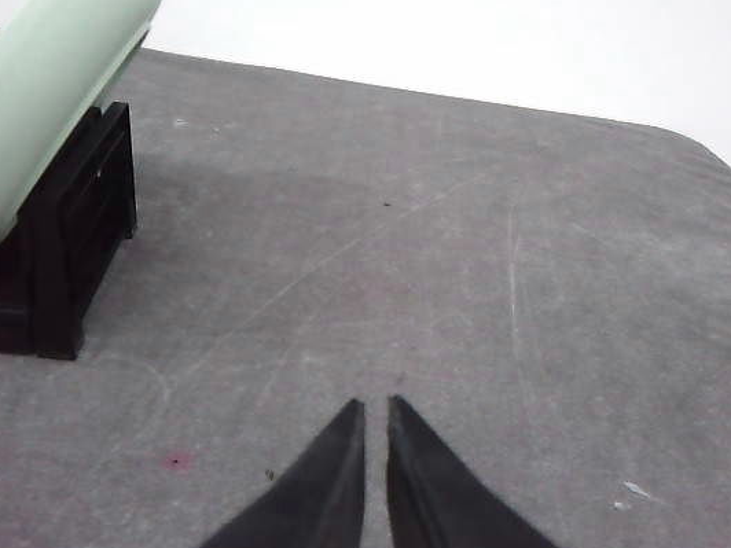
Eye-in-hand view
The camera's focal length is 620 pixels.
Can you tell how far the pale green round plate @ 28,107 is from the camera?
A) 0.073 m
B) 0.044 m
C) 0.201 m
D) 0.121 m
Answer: C) 0.201 m
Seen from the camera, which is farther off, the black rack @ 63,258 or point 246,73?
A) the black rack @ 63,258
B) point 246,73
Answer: B) point 246,73
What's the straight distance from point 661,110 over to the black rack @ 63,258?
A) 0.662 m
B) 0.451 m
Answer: A) 0.662 m
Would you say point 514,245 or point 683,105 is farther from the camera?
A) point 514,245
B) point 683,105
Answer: B) point 683,105
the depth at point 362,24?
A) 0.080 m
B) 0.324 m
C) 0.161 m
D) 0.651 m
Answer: D) 0.651 m
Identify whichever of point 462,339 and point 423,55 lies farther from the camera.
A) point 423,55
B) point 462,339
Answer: A) point 423,55
